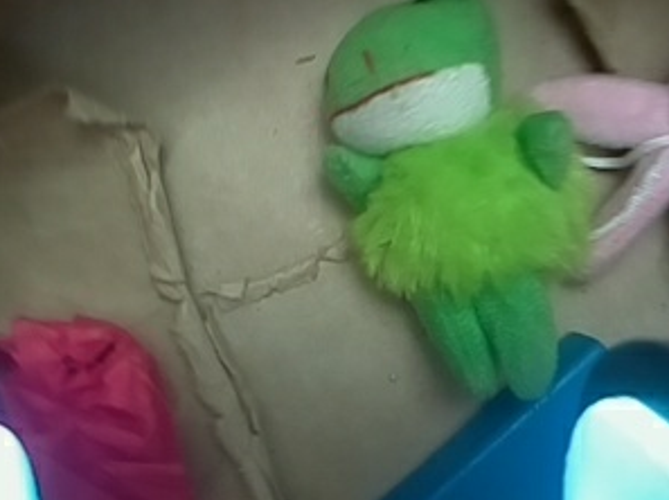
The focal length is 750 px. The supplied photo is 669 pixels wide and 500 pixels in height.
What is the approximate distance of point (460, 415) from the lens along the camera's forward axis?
15.3 cm

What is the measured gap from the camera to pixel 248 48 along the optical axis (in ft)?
0.472

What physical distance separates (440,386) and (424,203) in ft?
0.142

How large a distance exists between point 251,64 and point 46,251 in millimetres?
54

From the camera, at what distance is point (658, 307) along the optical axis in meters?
0.154

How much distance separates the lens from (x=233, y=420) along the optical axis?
5.88 inches

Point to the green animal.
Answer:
(453, 179)

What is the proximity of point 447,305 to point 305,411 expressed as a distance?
0.128ft

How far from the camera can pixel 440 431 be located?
153 millimetres

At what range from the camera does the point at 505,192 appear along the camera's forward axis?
12.5cm

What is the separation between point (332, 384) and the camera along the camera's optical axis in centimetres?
15.1

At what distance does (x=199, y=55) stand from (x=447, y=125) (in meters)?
0.051

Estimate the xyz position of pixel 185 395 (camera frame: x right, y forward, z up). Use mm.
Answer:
(-29, 148, -28)

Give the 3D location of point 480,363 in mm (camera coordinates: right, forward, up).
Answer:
(25, 133, -19)

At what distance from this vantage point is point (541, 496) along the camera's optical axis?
0.145 meters
